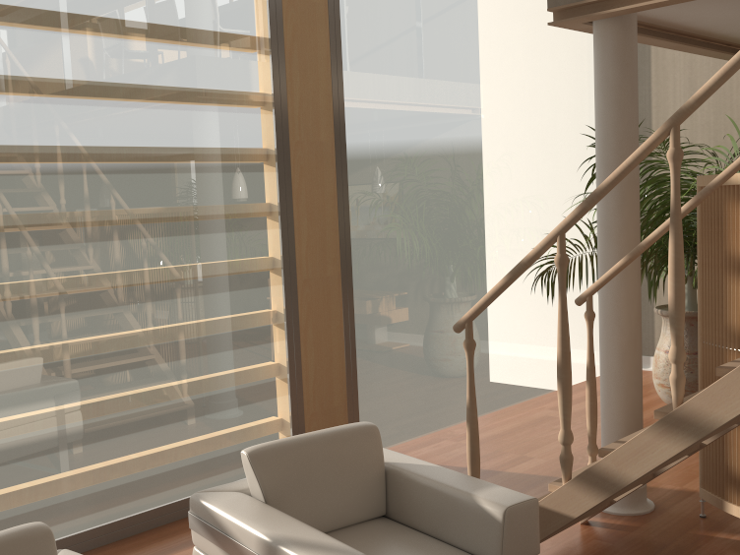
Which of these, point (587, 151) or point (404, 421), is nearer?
point (404, 421)

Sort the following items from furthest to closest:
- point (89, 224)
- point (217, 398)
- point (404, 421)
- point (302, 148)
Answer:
point (404, 421) > point (302, 148) > point (217, 398) > point (89, 224)

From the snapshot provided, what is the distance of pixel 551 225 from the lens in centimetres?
703

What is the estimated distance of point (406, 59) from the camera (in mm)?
5717

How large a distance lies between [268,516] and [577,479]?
43.9 inches

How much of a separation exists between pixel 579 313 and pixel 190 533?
13.7 ft

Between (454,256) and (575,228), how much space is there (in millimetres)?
1628

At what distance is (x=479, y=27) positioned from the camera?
20.6ft

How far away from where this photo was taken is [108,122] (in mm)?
4143

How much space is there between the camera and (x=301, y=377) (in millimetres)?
5092

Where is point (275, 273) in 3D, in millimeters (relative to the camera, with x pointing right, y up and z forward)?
(-538, 25, 4924)

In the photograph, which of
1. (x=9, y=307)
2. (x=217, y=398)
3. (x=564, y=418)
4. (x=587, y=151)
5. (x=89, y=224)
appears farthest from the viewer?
(x=587, y=151)

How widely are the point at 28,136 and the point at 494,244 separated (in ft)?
11.8

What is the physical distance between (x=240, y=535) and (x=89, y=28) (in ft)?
8.28

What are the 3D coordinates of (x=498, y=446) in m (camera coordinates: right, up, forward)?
(0.82, -1.08, 5.61)

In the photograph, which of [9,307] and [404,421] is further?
[404,421]

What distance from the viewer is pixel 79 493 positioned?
160 inches

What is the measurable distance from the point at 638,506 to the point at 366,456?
5.76ft

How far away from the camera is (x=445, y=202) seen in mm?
6042

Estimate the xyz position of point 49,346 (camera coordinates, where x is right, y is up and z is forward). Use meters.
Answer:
(-1.47, -0.32, 3.95)

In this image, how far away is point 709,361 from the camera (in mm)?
4130

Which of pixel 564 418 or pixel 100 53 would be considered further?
pixel 100 53

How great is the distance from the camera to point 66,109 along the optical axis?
3.98m
